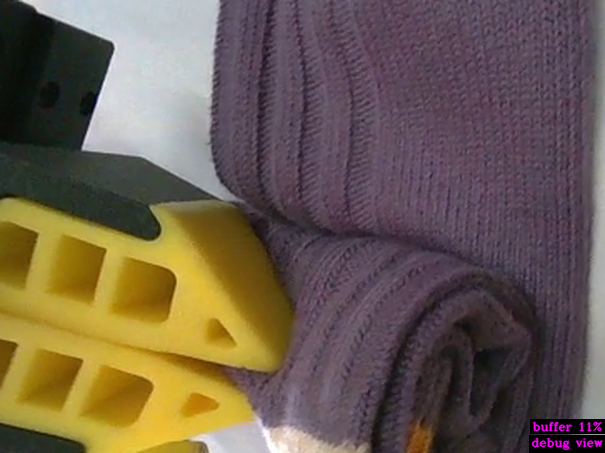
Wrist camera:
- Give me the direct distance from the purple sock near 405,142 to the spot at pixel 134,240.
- 0.053 m
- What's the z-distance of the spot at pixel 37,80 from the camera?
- 0.155 m
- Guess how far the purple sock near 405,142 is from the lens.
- 0.126 m
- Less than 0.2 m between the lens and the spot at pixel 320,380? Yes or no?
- yes
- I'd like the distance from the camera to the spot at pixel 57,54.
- 0.157 m
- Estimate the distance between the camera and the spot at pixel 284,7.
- 0.138 m
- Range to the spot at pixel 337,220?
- 0.138 m
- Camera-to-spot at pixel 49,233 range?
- 0.117 m
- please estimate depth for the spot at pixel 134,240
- 0.118 m
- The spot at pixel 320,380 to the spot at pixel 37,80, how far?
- 0.097 m
